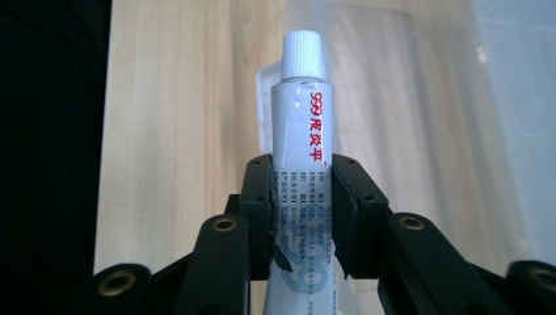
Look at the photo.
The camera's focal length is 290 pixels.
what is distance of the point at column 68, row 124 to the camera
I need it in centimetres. 23.7 centimetres.
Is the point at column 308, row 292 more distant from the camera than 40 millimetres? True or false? True.
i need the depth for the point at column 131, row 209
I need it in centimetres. 23.1 centimetres.
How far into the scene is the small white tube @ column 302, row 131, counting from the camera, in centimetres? 9.4 centimetres.
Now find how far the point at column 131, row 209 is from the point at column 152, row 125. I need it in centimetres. 7.3 centimetres.
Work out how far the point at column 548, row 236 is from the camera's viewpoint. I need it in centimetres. 31.9 centimetres.
